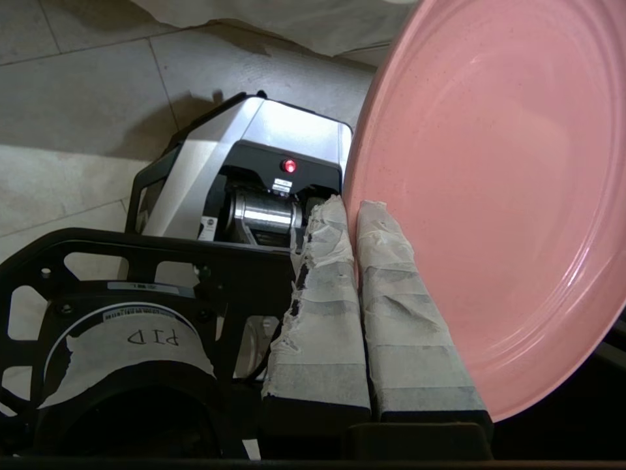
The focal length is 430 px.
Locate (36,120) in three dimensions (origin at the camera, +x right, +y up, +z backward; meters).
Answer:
(-0.591, 0.245, -0.908)

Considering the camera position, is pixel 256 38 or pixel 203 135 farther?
pixel 256 38

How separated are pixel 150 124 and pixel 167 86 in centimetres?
9.7

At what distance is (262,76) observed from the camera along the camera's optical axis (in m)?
1.073

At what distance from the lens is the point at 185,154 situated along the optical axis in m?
0.833

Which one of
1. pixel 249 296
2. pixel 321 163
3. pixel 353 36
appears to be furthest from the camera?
pixel 321 163

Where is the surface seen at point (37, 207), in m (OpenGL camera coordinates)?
(-0.626, 0.061, -0.962)

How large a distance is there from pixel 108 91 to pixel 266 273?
2.800ft

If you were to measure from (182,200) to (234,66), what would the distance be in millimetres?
394

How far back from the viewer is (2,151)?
2.949 ft

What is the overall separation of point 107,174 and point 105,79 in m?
0.212

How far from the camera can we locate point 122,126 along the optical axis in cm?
98.1

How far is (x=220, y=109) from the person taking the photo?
0.842 m

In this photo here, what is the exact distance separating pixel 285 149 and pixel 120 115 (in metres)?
0.399

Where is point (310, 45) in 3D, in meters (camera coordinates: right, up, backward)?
(-0.005, 0.359, -0.805)

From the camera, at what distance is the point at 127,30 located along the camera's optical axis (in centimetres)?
92.2

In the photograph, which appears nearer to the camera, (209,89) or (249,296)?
(249,296)

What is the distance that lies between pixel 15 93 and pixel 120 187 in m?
0.277

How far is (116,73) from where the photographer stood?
0.941m

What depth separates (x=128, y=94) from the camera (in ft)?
3.169

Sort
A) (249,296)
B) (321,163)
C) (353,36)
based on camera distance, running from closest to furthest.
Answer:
(249,296)
(353,36)
(321,163)

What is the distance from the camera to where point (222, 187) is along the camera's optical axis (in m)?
0.890
